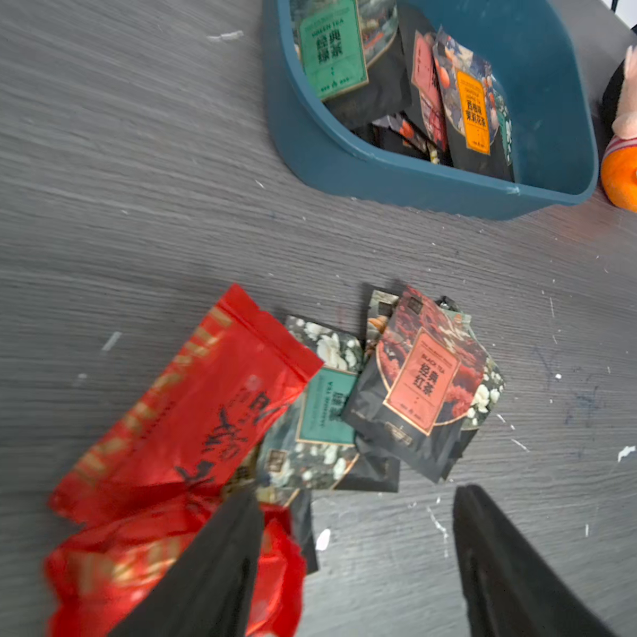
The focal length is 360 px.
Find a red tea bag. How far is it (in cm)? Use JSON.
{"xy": [180, 441], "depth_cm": 14.7}
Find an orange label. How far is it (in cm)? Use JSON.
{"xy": [413, 399], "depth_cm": 21.1}
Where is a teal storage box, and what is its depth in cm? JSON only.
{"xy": [516, 32], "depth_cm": 28.4}
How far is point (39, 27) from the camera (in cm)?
16.3
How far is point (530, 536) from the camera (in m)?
0.256
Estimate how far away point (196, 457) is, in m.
0.149
